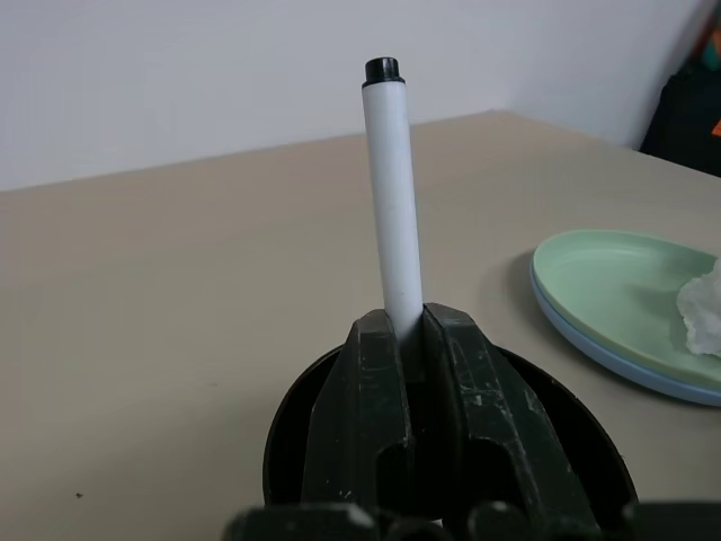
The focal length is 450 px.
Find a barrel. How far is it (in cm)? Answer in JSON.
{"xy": [393, 213], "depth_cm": 9.6}
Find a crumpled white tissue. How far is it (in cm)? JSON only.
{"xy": [703, 312], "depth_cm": 31.2}
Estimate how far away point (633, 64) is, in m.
0.938
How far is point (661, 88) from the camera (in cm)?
104.9
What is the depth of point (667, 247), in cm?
39.9
